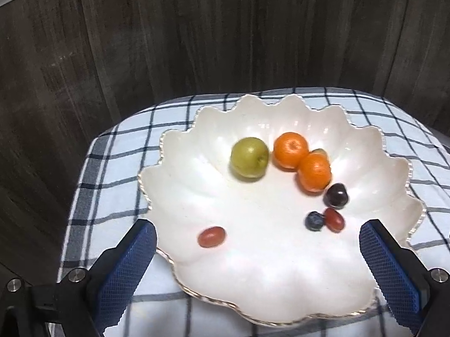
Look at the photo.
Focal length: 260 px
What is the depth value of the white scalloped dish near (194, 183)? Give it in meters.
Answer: Estimated at 0.293 meters.
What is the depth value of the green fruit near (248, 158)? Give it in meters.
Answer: Estimated at 0.295 meters.
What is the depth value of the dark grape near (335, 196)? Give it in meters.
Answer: Estimated at 0.278 meters.
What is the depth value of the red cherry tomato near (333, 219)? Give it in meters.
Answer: Estimated at 0.260 meters.
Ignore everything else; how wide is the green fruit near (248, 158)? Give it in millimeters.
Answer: I'd say 45 millimeters.
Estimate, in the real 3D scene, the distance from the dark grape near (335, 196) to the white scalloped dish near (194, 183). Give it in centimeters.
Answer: Around 16.3 centimeters.
